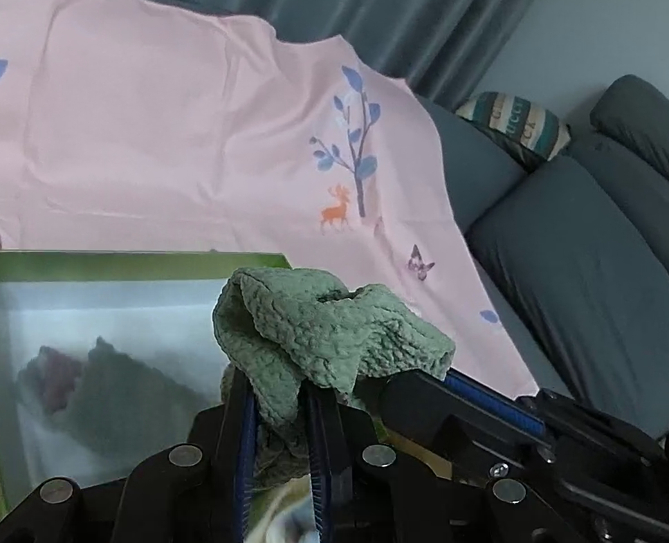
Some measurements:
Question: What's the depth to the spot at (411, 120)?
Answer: 73.2 centimeters

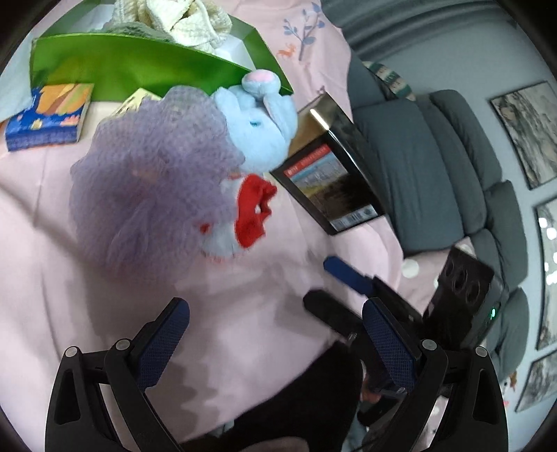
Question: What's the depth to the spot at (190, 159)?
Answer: 11.4 centimeters

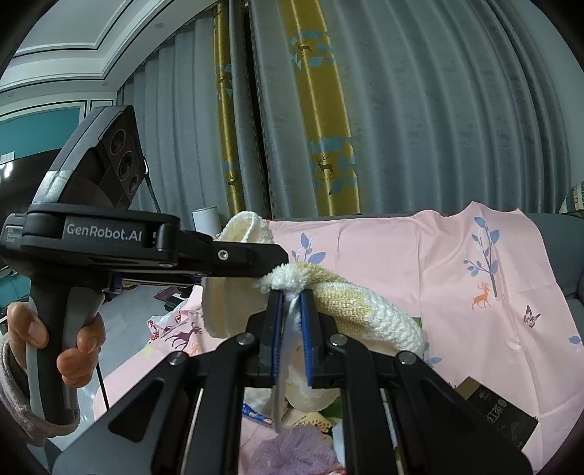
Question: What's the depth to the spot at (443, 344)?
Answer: 34.7 centimeters

